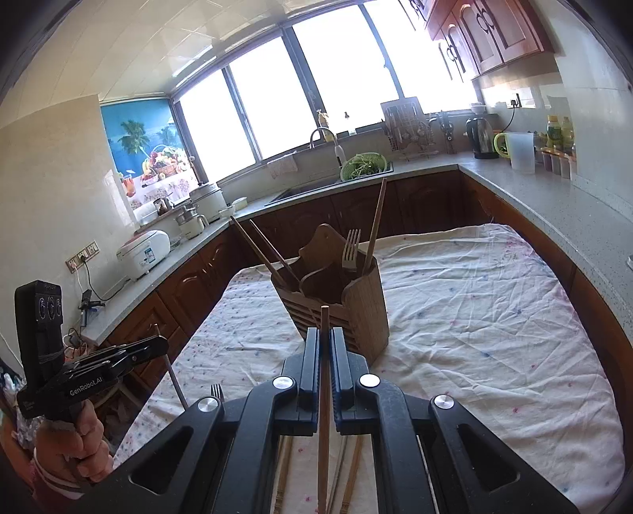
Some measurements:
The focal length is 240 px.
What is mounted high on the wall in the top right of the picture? Wooden cabinets
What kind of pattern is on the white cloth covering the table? Small scattered coloured marks
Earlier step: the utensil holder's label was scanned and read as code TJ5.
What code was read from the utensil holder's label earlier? TJ5
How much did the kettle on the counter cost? Can't tell from the photo
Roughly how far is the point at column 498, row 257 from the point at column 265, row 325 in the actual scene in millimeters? Just about 505 millimetres.
